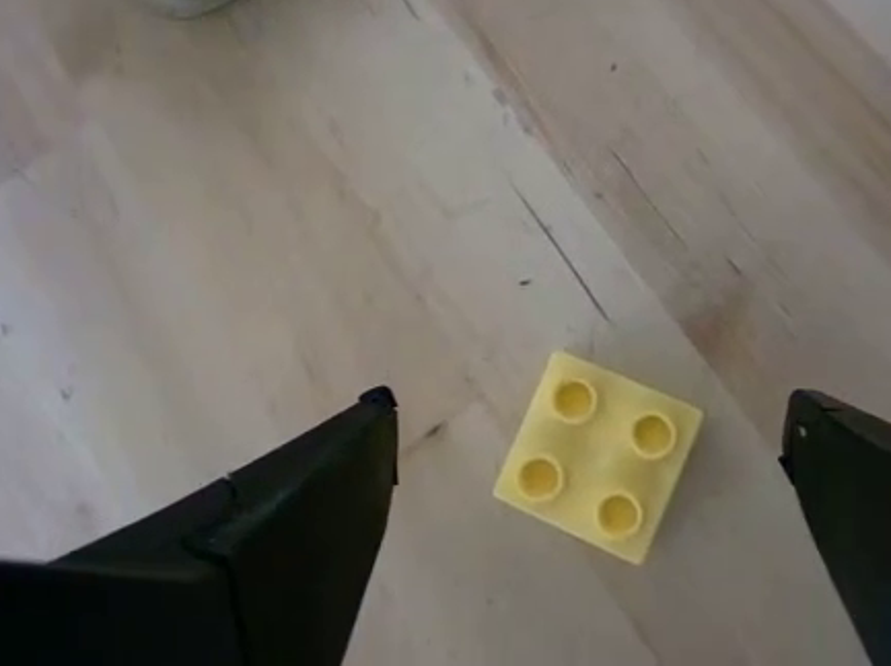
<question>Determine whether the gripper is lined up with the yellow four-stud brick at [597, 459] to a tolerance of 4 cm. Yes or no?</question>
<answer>Yes.</answer>
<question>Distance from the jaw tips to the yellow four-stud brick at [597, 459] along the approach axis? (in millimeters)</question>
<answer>20 mm.</answer>
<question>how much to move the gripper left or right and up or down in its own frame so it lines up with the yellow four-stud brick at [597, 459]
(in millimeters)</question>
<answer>Right: 2 mm and down: 21 mm.</answer>
